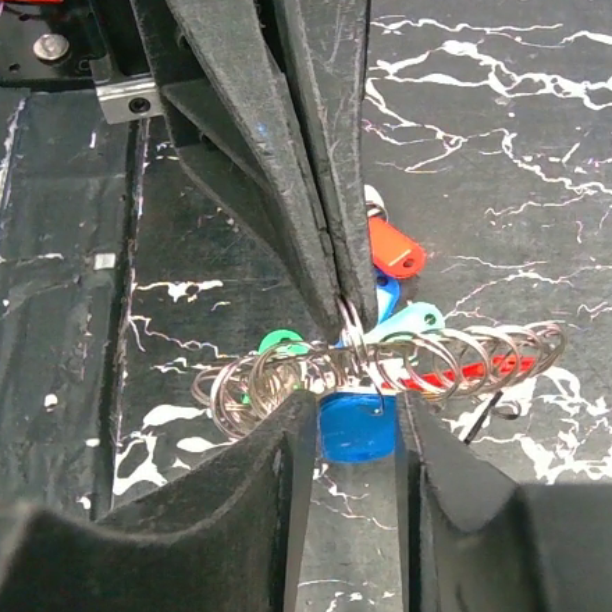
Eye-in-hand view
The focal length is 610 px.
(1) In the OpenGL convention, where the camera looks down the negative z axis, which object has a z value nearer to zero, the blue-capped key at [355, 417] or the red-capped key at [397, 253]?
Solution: the blue-capped key
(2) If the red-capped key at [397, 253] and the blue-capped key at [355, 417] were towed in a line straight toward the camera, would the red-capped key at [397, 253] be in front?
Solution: no
